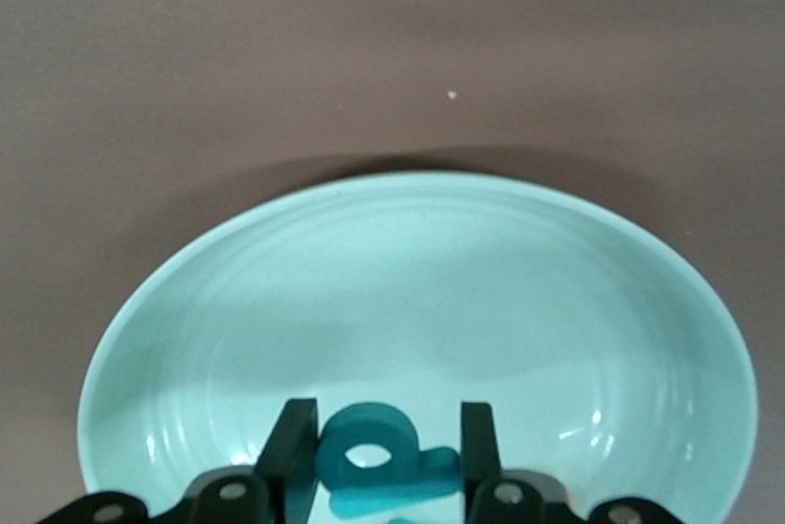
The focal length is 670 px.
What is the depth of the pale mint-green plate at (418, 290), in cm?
17.9
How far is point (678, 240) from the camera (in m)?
0.197
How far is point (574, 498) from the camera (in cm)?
23.7
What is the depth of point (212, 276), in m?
0.184
